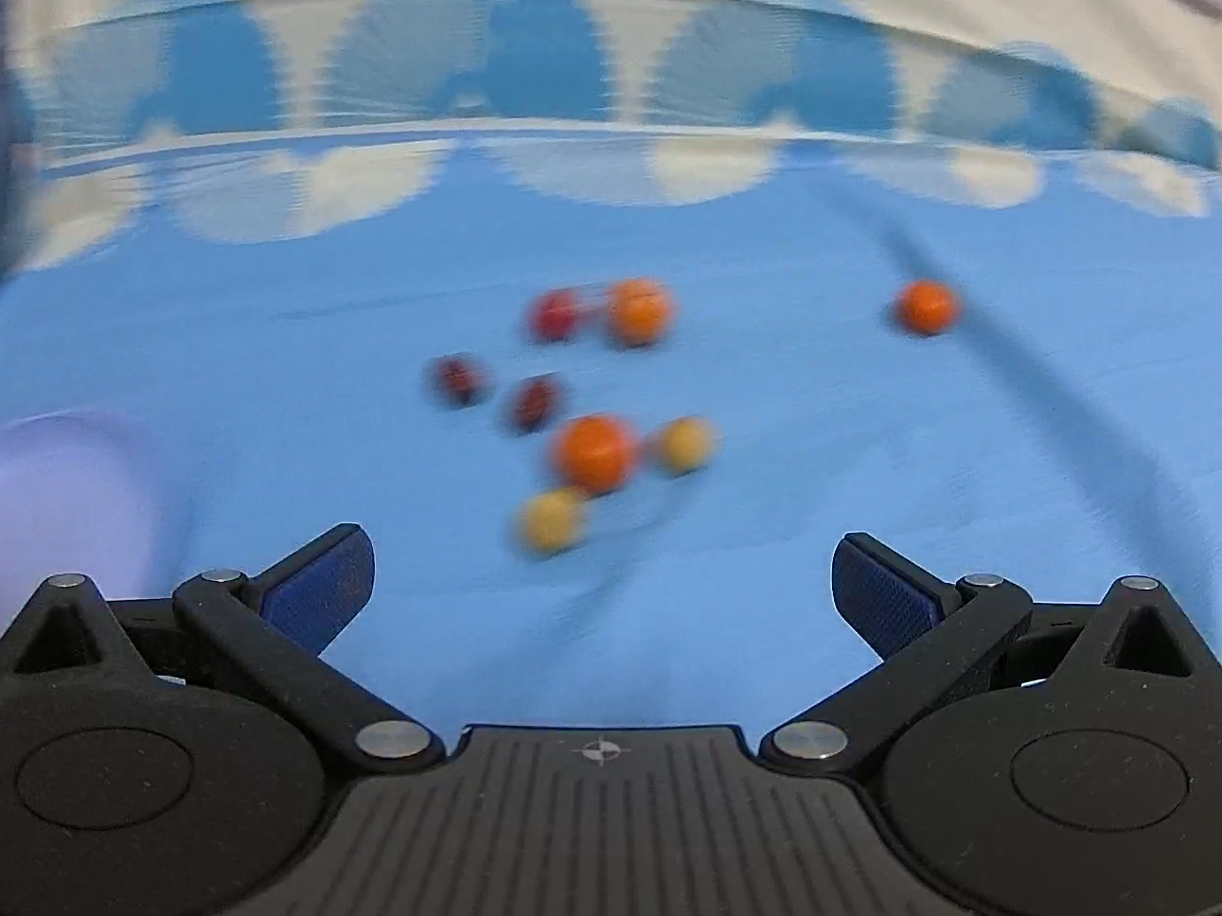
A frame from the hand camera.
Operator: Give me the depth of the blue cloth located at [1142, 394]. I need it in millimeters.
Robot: Roughly 360 mm from the viewpoint.
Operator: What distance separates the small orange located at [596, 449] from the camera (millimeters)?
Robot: About 307 mm.
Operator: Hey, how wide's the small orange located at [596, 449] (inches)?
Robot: Around 1.4 in across.
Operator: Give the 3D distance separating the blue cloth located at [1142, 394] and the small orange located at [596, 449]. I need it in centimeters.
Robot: roughly 35.4 cm
